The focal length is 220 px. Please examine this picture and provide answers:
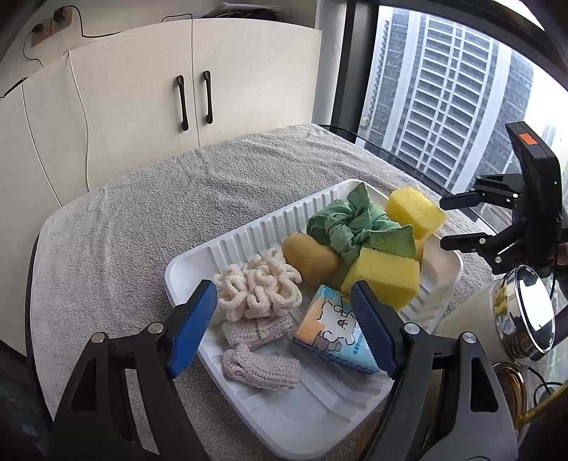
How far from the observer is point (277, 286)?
0.527 ft

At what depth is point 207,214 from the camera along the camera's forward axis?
267 mm

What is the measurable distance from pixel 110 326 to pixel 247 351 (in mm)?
145

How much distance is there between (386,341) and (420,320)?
0.473 ft

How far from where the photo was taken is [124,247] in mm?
217

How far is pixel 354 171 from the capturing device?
0.36m

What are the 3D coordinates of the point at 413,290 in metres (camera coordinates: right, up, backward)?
(0.096, -0.047, -0.135)

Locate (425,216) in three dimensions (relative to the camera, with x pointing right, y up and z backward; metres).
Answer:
(0.163, 0.012, -0.211)

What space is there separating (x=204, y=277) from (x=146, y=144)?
1.214ft

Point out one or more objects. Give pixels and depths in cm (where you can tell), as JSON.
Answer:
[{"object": "shiny jar", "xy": [525, 312]}, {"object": "table", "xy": [378, 171], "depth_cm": 37.9}, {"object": "grey towel", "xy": [149, 212], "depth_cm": 26.2}, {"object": "white ribbed tray", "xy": [249, 234], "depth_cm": 21.7}]

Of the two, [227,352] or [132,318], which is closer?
[227,352]

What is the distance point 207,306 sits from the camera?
3.88 inches

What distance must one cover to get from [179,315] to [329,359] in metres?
0.12

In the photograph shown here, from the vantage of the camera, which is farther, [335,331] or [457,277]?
[457,277]

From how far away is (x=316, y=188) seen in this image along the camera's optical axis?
32.3 cm

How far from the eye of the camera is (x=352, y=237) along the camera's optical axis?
17.7 centimetres

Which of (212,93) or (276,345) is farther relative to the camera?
(212,93)

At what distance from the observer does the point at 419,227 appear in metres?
0.20
